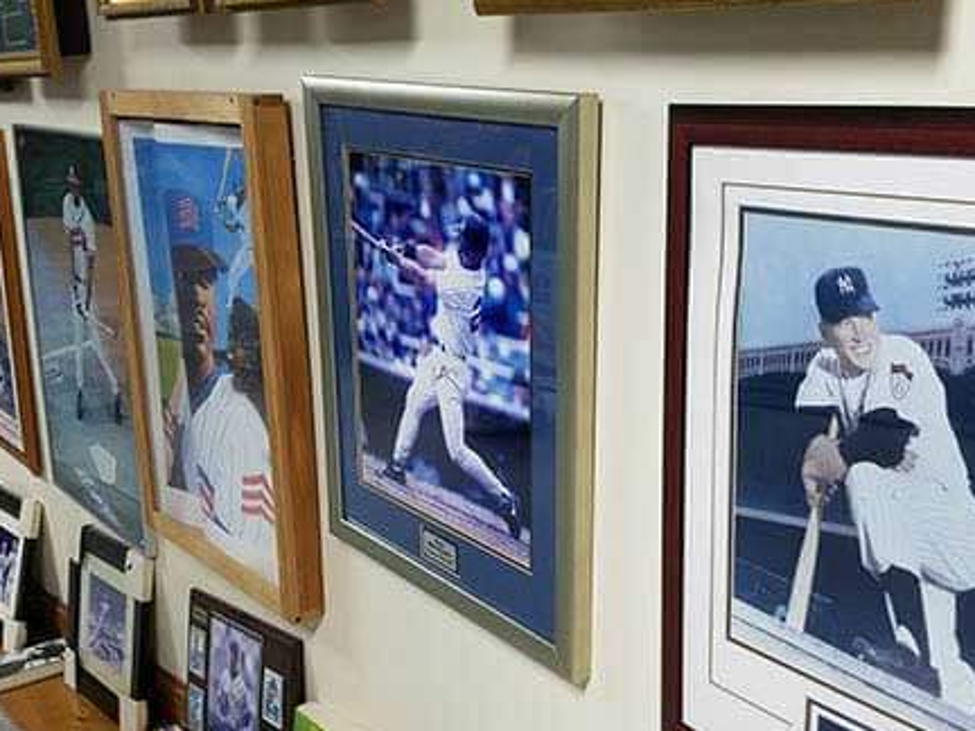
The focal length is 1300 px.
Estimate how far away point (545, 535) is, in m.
1.19
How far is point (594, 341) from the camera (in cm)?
111.9
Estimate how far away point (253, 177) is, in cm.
140.8
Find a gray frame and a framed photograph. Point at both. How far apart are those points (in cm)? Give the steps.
Gray frame: pixel (567, 362), depth ≈ 112.7 cm
Framed photograph: pixel (463, 344), depth ≈ 122.7 cm
Gap in the image plane ≈ 9.8 cm
Depth gap = 122.7 − 112.7 = 10.0 cm
Straight-line distance = √(gap in the image plane² + depth gap²) = √(9.8² + 10.0²) = 14.0 cm
